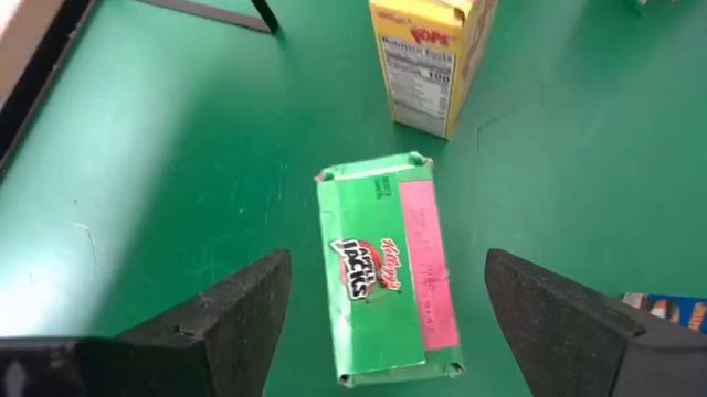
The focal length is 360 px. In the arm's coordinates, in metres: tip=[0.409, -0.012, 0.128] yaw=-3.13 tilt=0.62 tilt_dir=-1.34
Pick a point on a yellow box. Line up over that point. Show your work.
Yellow box: at (431, 31)
Going straight down, the gripper lands at: (393, 268)
Gap right in the picture ≈ 0.018 m
Gap up in the picture ≈ 0.095 m
Picture right, in the arm's axes = (cos(yaw), sin(yaw)) = (cos(-3.13), sin(-3.13)) = (-1.000, -0.012)
Picture up, in the arm's axes = (-sin(yaw), cos(yaw)) = (0.012, -1.000)
Move = gap right * picture right + gap up * picture up = 0.018 * (-1.000, -0.012) + 0.095 * (0.012, -1.000) = (-0.017, -0.095) m
Goal = tip + move = (0.409, -0.012) + (-0.017, -0.095) = (0.392, -0.107) m
Distance to move = sqrt((-0.017)^2 + (-0.095)^2) = 0.097 m
Already lined up (within 0.02 m)? 0.097 >= 0.02, so no
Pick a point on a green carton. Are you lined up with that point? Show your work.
Green carton: at (371, 247)
Going straight down, the gripper lands at: (393, 268)
Gap right in the picture ≈ -0.008 m
Gap up in the picture ≈ 0.007 m
Picture right, in the arm's axes = (cos(yaw), sin(yaw)) = (cos(-3.13), sin(-3.13)) = (-1.000, -0.012)
Picture up, in the arm's axes = (-sin(yaw), cos(yaw)) = (0.012, -1.000)
Move = gap right * picture right + gap up * picture up = -0.008 * (-1.000, -0.012) + 0.007 * (0.012, -1.000) = (0.008, -0.007) m
Goal = tip + move = (0.409, -0.012) + (0.008, -0.007) = (0.417, -0.019) m
Distance to move = sqrt(0.008^2 + (-0.007)^2) = 0.011 m
Lined up (within 0.02 m)? 0.011 < 0.02, so yes
